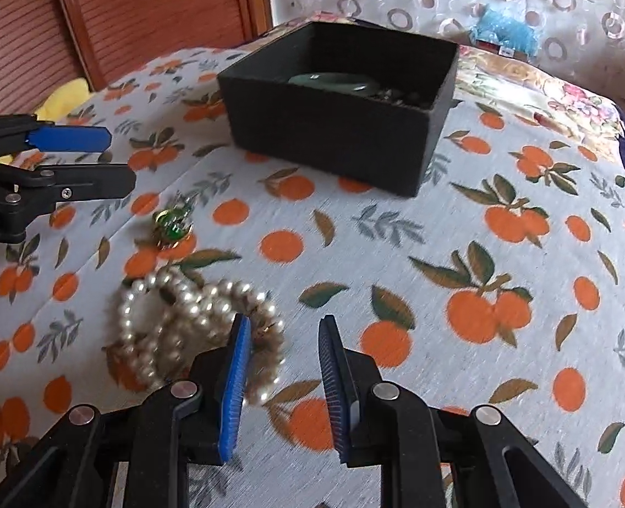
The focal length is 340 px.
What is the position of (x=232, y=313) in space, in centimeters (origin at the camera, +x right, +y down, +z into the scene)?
(-3.5, 2.6, 14.3)

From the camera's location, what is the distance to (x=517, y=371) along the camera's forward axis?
122mm

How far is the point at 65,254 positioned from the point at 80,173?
0.08m

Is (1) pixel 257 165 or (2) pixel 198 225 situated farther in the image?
(1) pixel 257 165

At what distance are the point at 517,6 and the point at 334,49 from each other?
73.77 inches

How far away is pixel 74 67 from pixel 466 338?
101.8 centimetres

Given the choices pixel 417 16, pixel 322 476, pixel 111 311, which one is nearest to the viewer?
pixel 322 476

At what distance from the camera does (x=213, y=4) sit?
93.2 cm

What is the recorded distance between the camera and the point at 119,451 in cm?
6.1

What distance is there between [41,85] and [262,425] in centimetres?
95.4

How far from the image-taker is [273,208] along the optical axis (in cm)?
18.6

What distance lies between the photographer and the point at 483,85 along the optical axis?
876 millimetres

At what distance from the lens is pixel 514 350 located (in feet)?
0.42

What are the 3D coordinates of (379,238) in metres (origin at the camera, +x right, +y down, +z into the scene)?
(0.034, -0.008, 0.170)

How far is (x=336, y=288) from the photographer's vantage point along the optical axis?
0.15 meters

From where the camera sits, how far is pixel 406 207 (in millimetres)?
181

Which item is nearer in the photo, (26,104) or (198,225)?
(198,225)

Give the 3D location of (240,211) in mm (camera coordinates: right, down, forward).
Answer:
(-40, -24, 186)

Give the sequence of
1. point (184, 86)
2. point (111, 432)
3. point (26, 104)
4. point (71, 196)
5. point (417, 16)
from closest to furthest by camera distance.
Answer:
point (111, 432), point (71, 196), point (184, 86), point (26, 104), point (417, 16)

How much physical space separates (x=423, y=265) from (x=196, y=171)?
15.3 cm

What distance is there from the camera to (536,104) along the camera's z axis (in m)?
0.82

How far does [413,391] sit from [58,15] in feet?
3.37

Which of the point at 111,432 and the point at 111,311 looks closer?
the point at 111,432
